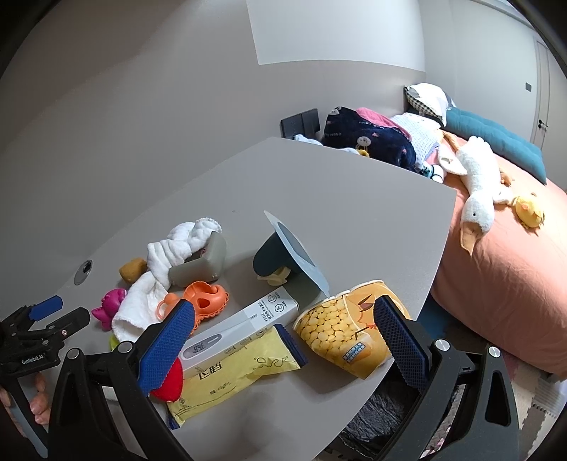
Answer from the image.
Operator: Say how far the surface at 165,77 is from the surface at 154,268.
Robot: Close to 37.0 centimetres.
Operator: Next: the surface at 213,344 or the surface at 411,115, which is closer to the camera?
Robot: The surface at 213,344 is nearer.
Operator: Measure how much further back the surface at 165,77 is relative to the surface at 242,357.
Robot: About 14.2 centimetres further away.
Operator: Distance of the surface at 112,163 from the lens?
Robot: It's 30.3 centimetres away.
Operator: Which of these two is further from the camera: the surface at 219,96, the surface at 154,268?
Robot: Probably the surface at 219,96.
